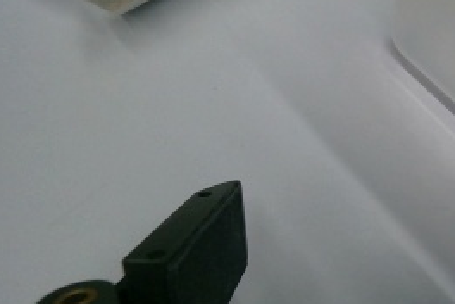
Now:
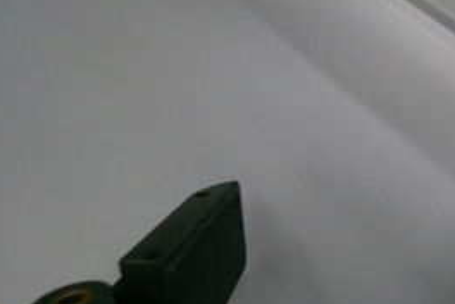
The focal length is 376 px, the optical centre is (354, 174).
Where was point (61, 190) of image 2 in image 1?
[51, 272]
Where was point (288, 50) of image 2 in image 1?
[304, 130]
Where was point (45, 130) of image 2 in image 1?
[41, 197]
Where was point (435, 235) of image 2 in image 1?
out of view
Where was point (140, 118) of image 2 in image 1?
[145, 192]
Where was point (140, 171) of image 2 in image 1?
hidden
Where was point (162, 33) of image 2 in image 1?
[176, 97]
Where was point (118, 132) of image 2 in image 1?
[120, 206]
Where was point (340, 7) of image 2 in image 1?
[358, 87]
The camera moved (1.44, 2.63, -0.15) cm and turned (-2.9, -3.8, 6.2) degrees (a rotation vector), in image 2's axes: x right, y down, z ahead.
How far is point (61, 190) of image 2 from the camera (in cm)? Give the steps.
In image 1: (51, 272)
Lens distortion: small
With the camera's turn undone = (51, 272) rotated by (2.9, 3.8, -6.2) degrees = (104, 277)
Disparity in y = 277 - 190 = 87 px
Pixels from centre = 277 - 174 = 103 px
Depth = (focal length * move down - pixels from centre * move ahead) / disparity = (376 * 2.63 - 103 * (-0.15)) / 87 = (988.88 - (-15.45)) / 87 = 1004.33 / 87 = 11.5 cm
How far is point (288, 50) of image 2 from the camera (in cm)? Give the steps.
In image 1: (304, 130)
Lens distortion: small
With the camera's turn undone = (304, 130) rotated by (2.9, 3.8, -6.2) degrees = (323, 115)
Disparity in y = 115 - 50 = 65 px
Pixels from centre = 115 - 174 = -59 px
Depth = (focal length * move down - pixels from centre * move ahead) / disparity = (376 * 2.63 - (-59) * (-0.15)) / 65 = (988.88 - 8.85) / 65 = 980.03 / 65 = 15.1 cm
